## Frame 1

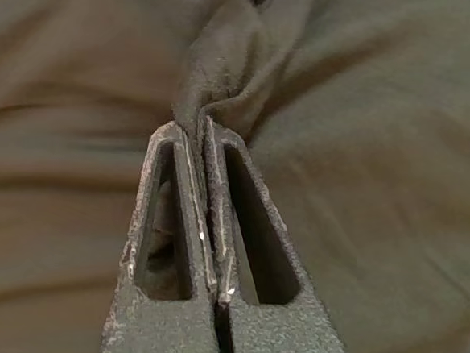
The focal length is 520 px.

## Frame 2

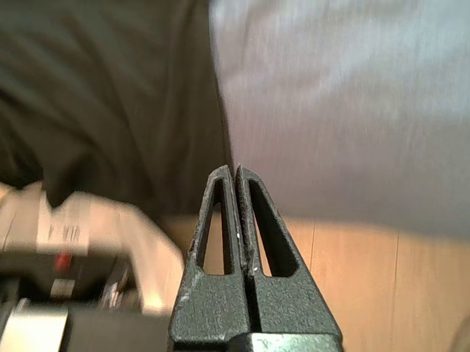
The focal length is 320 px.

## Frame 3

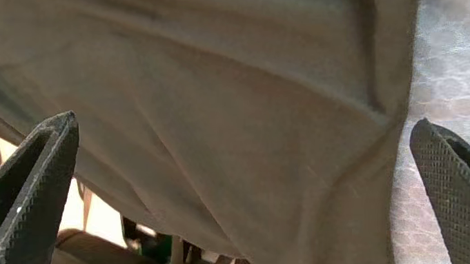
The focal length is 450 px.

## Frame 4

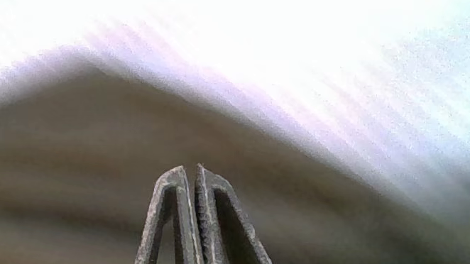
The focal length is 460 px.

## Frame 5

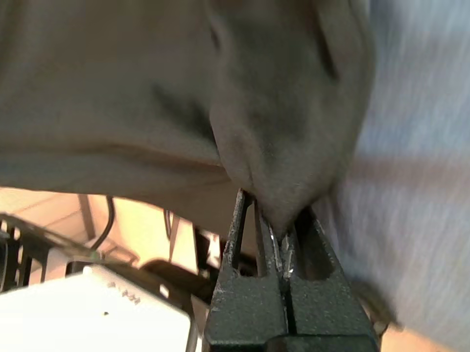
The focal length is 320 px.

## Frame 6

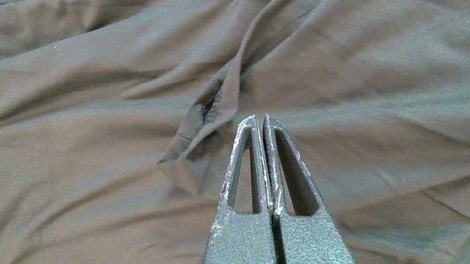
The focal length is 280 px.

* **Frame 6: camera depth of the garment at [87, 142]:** 23.3 centimeters
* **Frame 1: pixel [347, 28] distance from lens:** 18.8 centimeters
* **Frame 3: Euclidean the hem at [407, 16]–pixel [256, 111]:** 6.8 centimeters
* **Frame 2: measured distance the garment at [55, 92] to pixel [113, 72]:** 5.2 centimeters
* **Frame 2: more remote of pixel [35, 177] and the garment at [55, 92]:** Pixel [35, 177]
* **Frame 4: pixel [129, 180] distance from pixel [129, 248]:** 3.1 centimeters
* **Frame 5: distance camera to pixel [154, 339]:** 35.4 centimeters
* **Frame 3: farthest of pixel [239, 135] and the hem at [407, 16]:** Pixel [239, 135]
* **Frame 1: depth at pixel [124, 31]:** 20.4 centimeters
